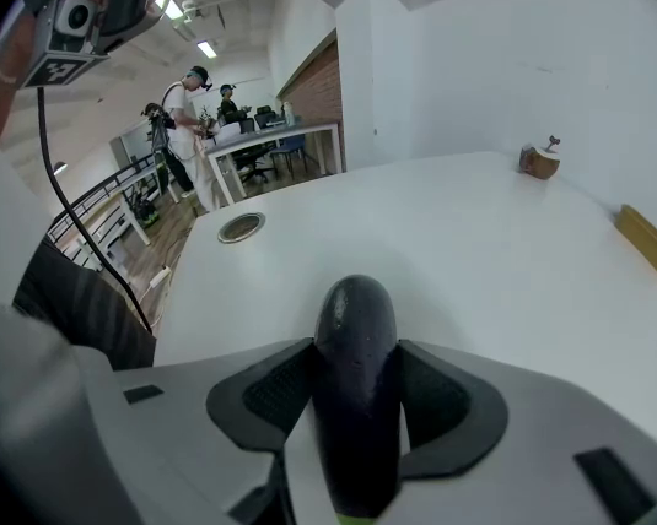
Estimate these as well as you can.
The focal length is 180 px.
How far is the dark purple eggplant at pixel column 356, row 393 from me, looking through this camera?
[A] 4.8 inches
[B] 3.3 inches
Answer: [B] 3.3 inches
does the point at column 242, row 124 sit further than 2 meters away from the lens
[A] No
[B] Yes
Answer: [B] Yes
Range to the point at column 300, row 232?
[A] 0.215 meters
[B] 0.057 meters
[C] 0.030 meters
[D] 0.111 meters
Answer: [A] 0.215 meters
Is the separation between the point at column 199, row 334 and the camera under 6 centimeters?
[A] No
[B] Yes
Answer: [A] No
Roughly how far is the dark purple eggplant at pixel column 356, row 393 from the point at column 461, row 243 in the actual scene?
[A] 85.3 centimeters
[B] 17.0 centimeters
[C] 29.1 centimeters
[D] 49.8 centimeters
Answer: [B] 17.0 centimeters
